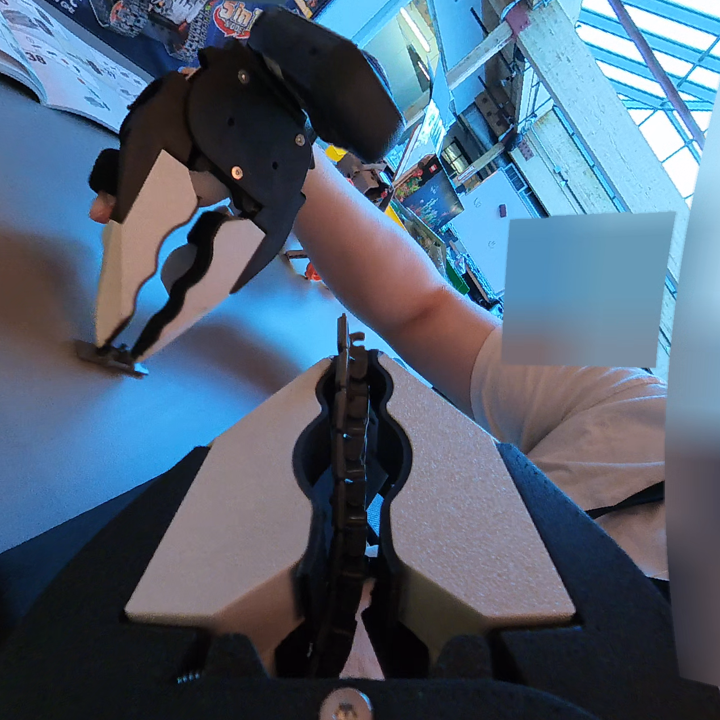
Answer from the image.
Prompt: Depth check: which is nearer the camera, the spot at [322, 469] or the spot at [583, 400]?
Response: Closer: the spot at [322, 469]

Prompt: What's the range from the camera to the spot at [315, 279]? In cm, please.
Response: The depth is 61.7cm.

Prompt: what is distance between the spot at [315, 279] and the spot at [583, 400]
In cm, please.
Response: Around 37.1cm.

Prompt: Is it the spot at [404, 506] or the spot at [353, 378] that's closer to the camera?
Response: It looks like the spot at [404, 506] is nearer.

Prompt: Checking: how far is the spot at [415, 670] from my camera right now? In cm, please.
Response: I'd say 22.2cm.

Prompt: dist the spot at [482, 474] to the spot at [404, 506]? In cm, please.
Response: Estimated: 1.8cm.

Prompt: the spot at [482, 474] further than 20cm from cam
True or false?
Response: false

